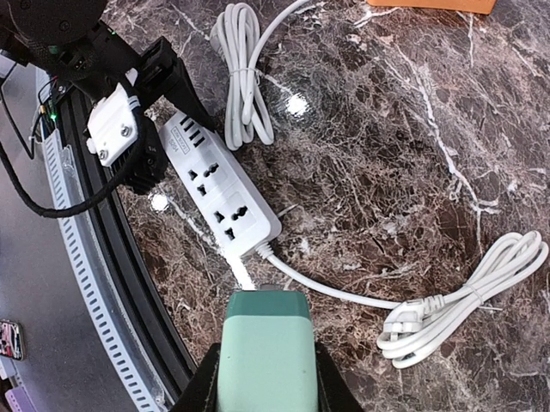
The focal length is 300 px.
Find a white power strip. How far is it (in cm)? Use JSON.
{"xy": [241, 219], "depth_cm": 25.5}
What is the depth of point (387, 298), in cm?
24.4
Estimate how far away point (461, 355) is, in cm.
21.6
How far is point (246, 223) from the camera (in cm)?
25.4
